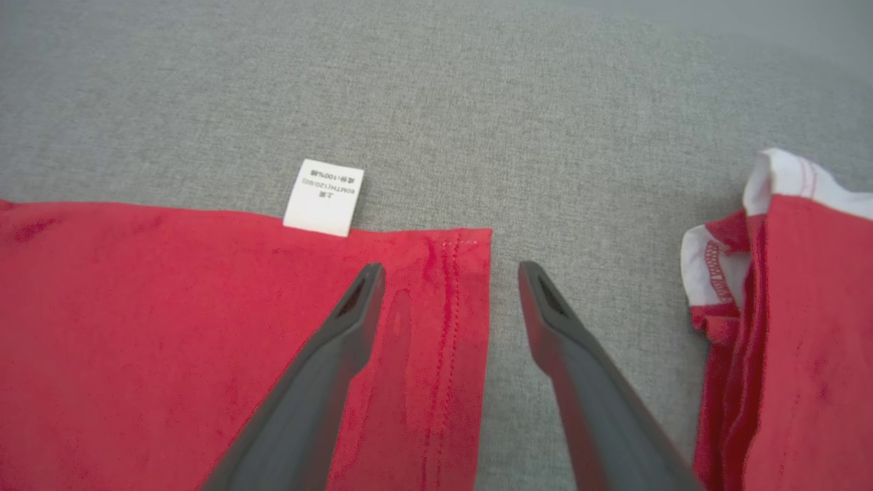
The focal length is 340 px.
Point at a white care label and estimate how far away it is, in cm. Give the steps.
Location: (324, 198)
Edges: (291, 191), (356, 204)
Size in the image = sqrt((356 - 291)^2 + (204 - 191)^2) = 66 px
Actual size ≈ 2.9 cm
Distance from the camera = focal length * actual size / size in the image = 340 * 2.9 / 66 = 14.9 cm
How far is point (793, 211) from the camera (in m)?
0.106
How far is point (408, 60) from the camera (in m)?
0.175
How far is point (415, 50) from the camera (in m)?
0.179
